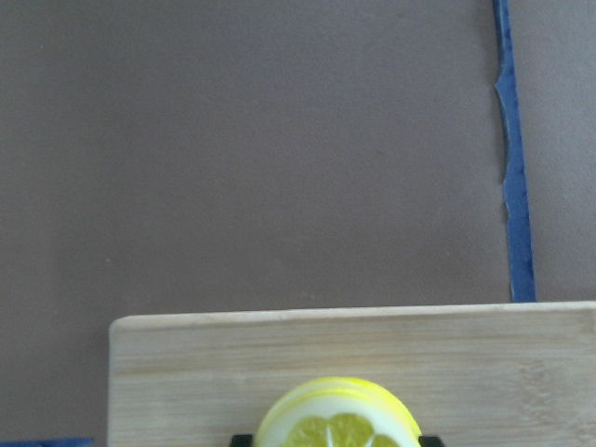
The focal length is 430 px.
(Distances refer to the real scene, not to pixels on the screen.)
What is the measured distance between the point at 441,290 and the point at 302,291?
5.8 centimetres

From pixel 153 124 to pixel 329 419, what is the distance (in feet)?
0.45

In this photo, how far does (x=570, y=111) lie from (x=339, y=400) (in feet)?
0.52

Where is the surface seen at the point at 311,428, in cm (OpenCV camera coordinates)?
(0.4, 6.2, 12.9)

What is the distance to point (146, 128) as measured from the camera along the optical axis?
0.614 feet

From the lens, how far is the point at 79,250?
0.18 meters

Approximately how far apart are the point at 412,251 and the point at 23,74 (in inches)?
7.34

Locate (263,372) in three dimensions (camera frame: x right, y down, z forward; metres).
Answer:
(-0.014, 0.056, 0.162)

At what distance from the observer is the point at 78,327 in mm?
178

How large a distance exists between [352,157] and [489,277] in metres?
0.08

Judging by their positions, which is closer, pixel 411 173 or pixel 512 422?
pixel 512 422

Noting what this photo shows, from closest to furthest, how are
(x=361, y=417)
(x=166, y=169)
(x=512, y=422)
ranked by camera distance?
(x=361, y=417) < (x=512, y=422) < (x=166, y=169)

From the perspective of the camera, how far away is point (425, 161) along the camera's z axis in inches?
7.33

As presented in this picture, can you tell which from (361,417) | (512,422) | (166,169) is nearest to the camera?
(361,417)

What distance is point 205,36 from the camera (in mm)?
191

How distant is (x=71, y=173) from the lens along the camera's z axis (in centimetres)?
18.5

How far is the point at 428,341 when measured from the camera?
0.16 m

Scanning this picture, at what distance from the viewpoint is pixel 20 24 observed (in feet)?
0.63

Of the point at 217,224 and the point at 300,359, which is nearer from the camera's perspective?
the point at 300,359

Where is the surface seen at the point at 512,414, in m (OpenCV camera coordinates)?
(0.079, 0.071, 0.159)

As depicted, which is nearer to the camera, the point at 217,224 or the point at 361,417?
the point at 361,417

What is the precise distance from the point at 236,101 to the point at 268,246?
65mm

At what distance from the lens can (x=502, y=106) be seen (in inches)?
7.44
